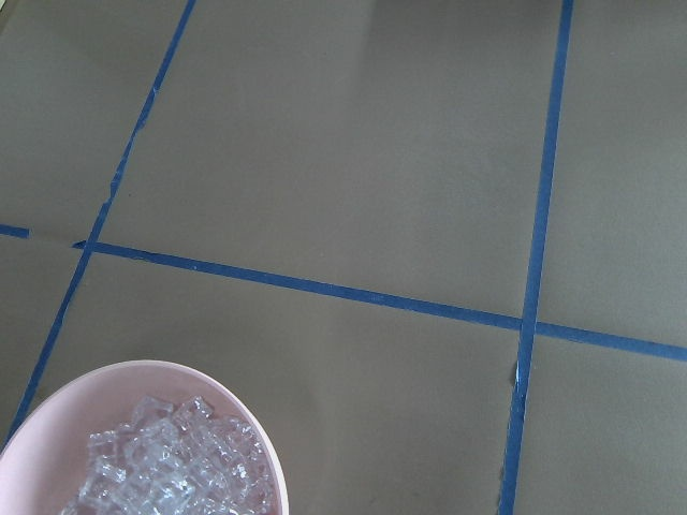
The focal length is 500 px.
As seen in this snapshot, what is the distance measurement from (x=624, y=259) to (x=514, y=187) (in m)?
0.104

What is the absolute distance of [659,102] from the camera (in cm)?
43.4

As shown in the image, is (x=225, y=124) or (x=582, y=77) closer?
(x=582, y=77)

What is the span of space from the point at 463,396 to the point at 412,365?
0.145 feet

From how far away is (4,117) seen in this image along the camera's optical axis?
1.807ft

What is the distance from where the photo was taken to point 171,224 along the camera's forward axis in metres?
0.471

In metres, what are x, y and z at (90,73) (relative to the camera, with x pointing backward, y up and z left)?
(-0.553, 0.204, 0.284)

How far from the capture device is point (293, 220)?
0.452m

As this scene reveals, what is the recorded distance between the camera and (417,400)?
0.384 meters

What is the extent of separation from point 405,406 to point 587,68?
1.139ft

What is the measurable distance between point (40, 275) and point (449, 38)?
460 millimetres

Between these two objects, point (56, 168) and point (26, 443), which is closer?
point (26, 443)

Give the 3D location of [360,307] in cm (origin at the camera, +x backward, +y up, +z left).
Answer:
(-41.6, -4.3, -1.3)

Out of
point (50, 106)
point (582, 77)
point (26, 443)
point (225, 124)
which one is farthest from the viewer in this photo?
point (50, 106)

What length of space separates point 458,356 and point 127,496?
0.855ft

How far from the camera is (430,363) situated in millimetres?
392

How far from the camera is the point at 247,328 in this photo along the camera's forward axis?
0.424 metres

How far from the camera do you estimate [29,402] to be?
0.433 m

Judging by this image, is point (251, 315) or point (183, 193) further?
point (183, 193)

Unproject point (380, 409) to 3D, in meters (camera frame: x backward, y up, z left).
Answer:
(-0.386, -0.120, -0.028)

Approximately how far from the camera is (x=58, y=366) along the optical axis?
1.445 feet

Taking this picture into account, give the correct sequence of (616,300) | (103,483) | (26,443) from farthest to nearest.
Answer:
(616,300), (103,483), (26,443)

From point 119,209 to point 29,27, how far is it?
0.301 metres
